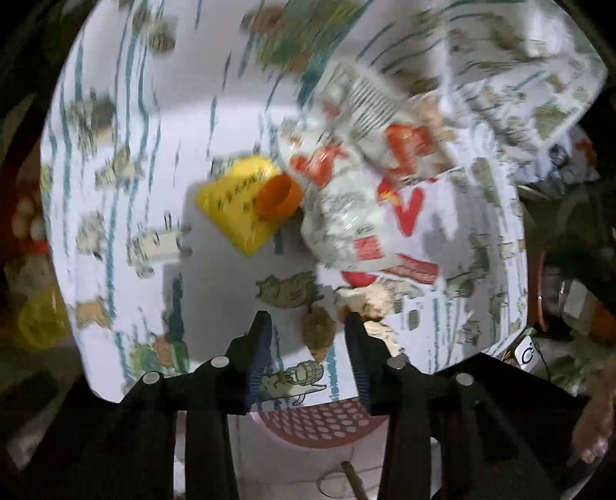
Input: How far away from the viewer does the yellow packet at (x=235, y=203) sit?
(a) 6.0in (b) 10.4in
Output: a
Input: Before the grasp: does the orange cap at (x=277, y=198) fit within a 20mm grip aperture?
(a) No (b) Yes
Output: a
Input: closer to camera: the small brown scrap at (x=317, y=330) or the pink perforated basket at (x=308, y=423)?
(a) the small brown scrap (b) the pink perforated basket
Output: a
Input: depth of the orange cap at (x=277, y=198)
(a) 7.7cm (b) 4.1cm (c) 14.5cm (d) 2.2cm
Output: c
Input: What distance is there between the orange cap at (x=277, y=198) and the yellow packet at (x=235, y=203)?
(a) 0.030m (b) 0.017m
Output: a
